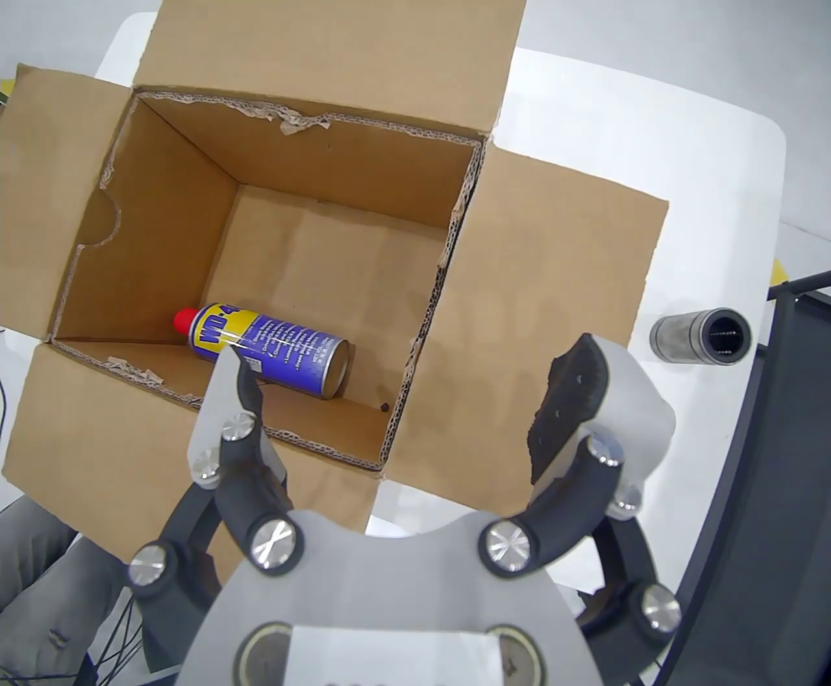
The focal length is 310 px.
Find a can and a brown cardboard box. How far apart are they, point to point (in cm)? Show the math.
Can: at (301, 358), depth ~ 29.7 cm
Brown cardboard box: at (293, 160), depth ~ 29.4 cm
Offset across the image ~ 19.0 cm
Depth offset = 29.7 - 29.4 = 0.3 cm
Distance = sqrt(offset across the image**2 + depth offset**2) = sqrt(19.0**2 + 0.3**2) = 19.0 cm
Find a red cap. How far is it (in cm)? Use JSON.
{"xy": [183, 320], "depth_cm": 33.2}
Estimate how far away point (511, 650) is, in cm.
4.6
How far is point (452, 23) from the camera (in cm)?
20.0
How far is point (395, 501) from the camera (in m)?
0.353
